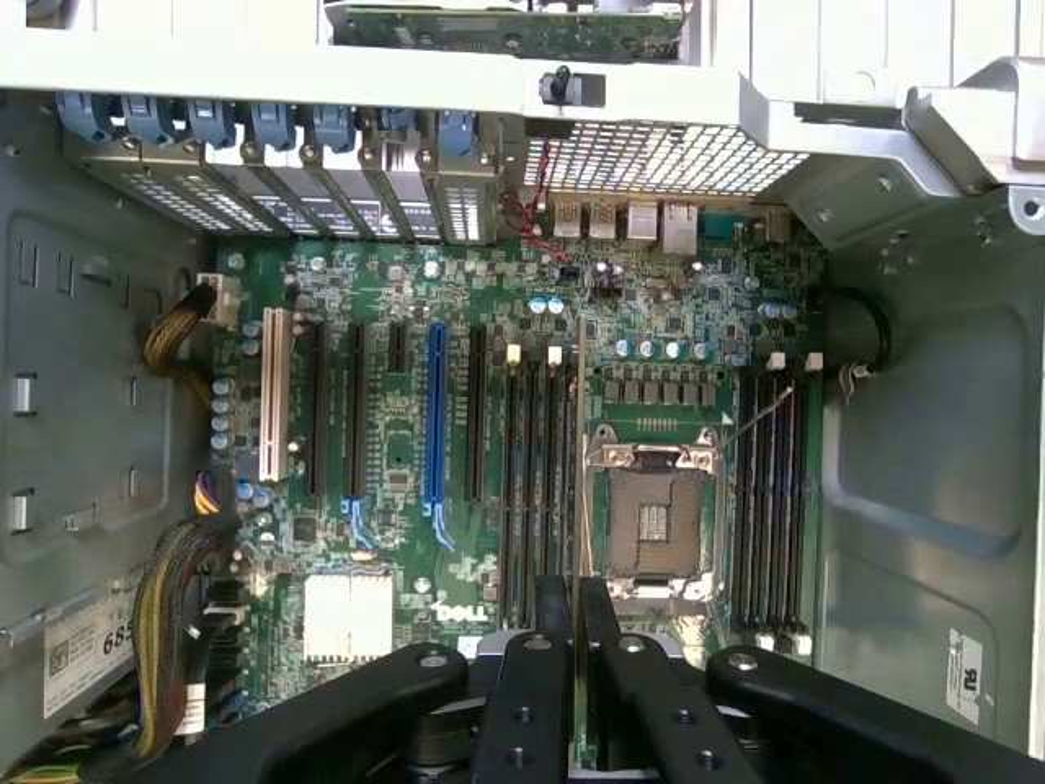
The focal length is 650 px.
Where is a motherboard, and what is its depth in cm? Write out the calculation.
Position in the image: (448, 425)
Edge pixels: (234, 475), (816, 442)
Span in the image = √((816 − 234)² + (475 − 442)²) = 583 px
True span ≈ 30.7 cm
Distance = focal length × true span / span in the image = 650 × 30.7 / 583 = 34.2 cm
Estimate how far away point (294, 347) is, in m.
0.33
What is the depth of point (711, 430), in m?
0.34
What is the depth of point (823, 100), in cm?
20.9
